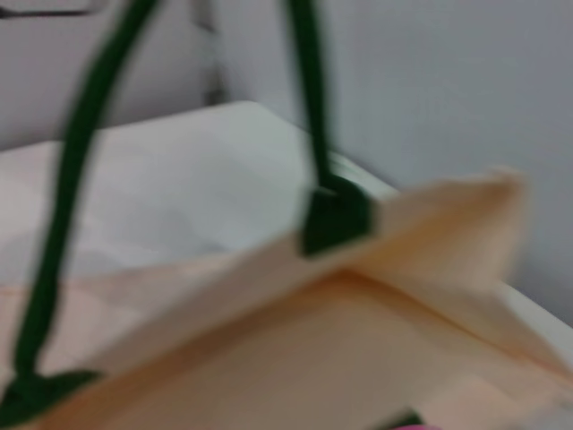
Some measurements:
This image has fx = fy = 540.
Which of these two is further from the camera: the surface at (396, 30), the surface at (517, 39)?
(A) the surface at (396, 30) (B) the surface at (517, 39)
(A) the surface at (396, 30)
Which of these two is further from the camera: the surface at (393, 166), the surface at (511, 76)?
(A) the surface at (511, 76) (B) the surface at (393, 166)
(B) the surface at (393, 166)
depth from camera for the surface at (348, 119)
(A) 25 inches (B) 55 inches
(A) 25 inches
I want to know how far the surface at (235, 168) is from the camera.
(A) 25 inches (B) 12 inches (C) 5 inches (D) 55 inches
(A) 25 inches
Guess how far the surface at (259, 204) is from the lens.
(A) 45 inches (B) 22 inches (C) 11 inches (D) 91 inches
(B) 22 inches
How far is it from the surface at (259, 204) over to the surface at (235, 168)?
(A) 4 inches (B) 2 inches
(A) 4 inches
